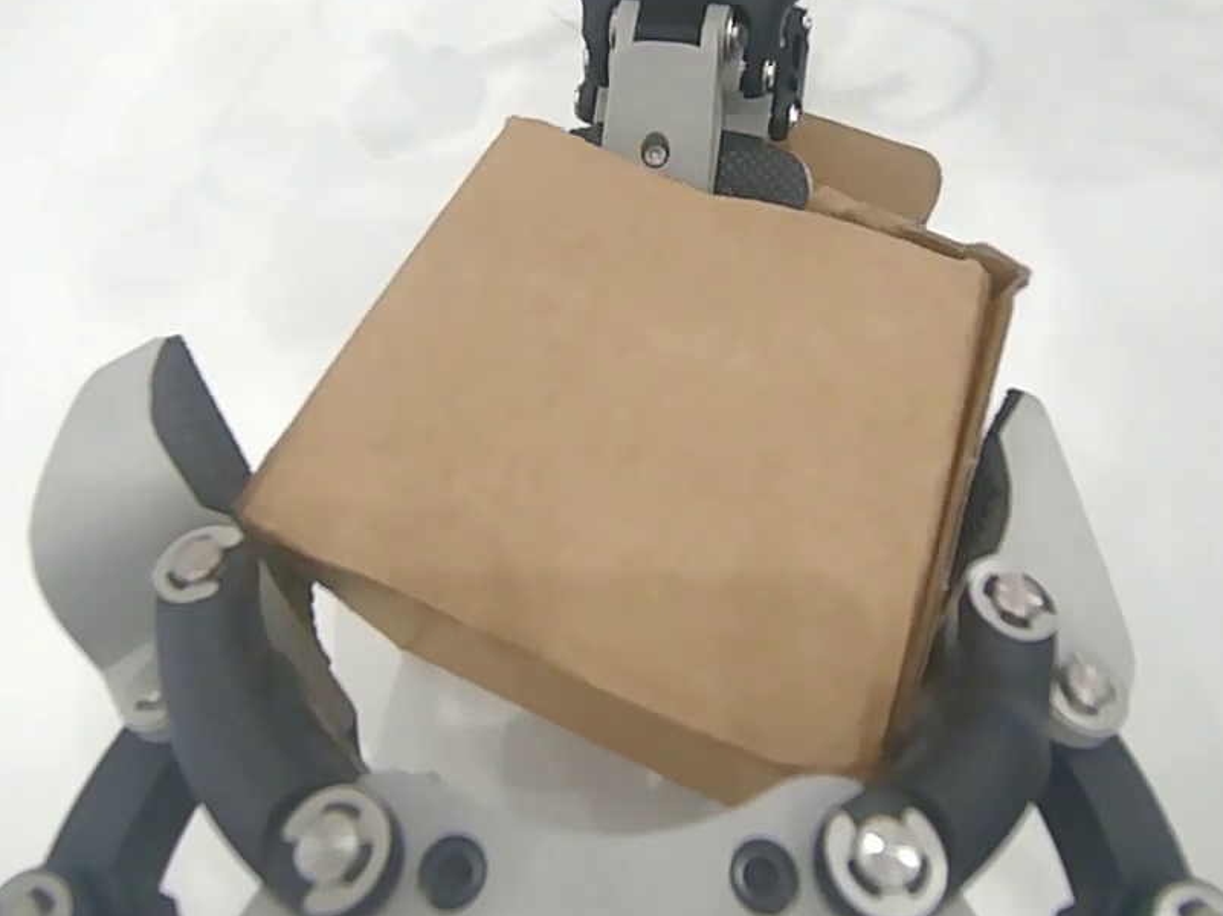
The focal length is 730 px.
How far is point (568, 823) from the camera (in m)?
0.139
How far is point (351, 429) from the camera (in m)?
0.095
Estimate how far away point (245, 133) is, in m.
0.237
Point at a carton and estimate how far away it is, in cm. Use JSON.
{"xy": [661, 438], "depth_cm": 9.3}
